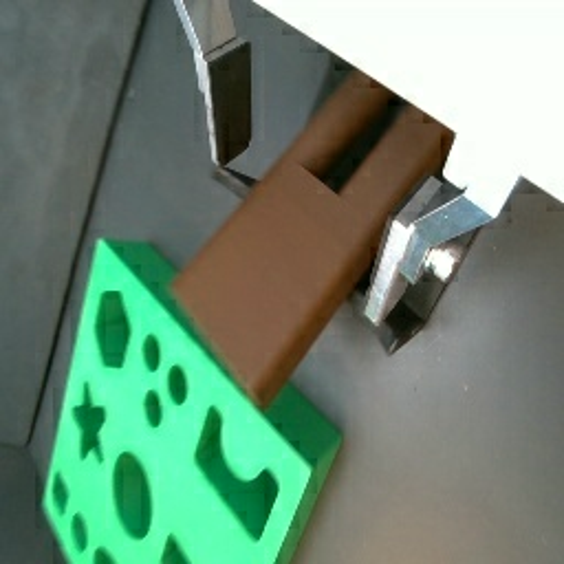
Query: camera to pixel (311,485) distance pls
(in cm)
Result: 20.7
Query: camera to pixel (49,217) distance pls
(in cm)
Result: 37.4
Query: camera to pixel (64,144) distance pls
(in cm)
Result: 35.2
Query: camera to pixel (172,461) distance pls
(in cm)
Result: 24.8
